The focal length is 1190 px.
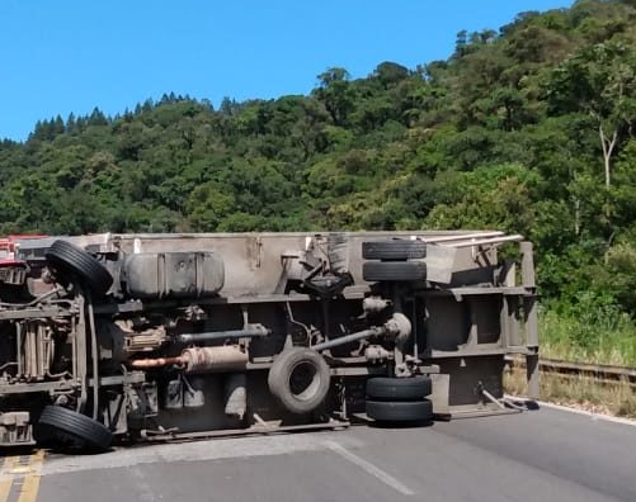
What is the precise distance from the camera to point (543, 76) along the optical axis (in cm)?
7387

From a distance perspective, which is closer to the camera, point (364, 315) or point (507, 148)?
point (364, 315)

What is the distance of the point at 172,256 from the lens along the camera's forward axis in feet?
41.9

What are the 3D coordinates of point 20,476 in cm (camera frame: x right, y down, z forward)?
(-280, 213, 1099)

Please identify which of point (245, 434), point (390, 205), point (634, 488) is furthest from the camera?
point (390, 205)

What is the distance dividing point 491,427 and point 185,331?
397 centimetres

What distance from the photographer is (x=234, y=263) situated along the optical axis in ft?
45.1

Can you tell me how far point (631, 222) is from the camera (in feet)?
127

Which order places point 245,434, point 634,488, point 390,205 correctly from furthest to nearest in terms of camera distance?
point 390,205 → point 245,434 → point 634,488

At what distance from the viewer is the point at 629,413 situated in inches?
616

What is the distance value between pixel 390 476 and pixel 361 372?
3.48 metres

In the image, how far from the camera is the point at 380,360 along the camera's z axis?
1461 centimetres

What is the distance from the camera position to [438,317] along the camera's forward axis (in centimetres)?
1527

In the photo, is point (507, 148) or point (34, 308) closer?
point (34, 308)

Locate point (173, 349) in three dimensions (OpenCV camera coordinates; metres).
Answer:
(-1.59, 1.08, 12.95)

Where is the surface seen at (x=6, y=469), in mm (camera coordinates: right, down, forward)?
(-3041, 2152, 11384)

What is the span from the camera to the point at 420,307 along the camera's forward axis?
590 inches

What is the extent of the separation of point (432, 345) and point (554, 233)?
25005 mm

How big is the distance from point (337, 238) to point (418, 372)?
199 centimetres

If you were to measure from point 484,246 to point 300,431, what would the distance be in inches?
142

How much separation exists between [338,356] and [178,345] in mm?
2277

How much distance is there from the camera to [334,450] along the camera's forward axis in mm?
12712

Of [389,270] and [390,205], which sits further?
[390,205]
